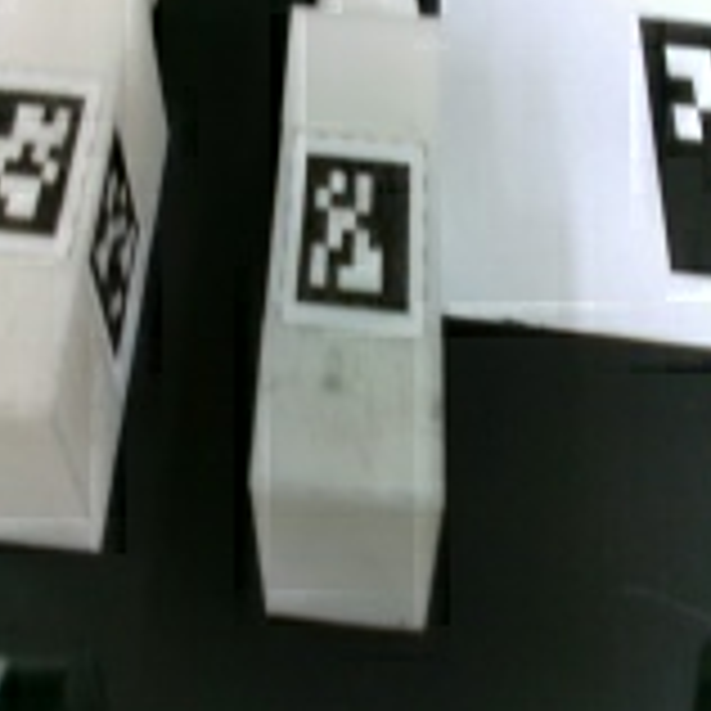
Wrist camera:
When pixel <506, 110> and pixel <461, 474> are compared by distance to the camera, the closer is pixel <461, 474>.
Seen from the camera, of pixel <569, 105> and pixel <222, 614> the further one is pixel <569, 105>.
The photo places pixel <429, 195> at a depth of 13.0 cm.
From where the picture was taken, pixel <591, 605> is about 13.9 cm away.
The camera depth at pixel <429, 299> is 12.2 cm.
